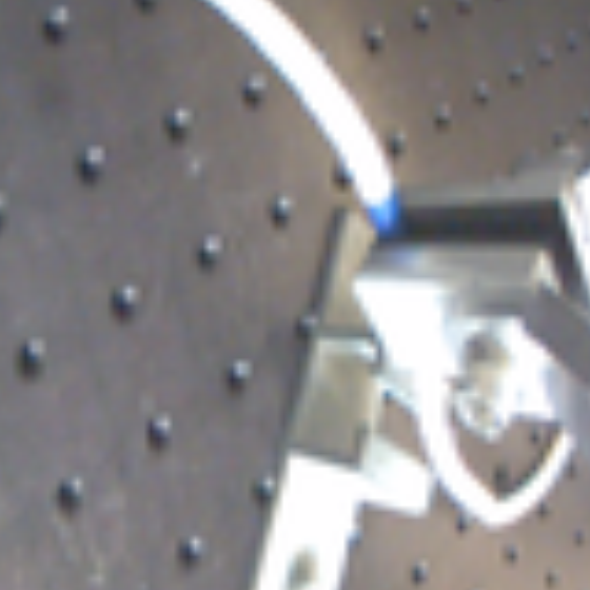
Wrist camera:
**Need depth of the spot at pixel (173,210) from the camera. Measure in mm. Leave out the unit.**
182

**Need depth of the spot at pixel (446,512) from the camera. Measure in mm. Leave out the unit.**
252

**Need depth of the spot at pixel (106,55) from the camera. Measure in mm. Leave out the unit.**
171

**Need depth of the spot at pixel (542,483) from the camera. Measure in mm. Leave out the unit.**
285

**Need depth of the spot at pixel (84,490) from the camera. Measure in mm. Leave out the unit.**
167

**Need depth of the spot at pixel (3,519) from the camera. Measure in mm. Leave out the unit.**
154

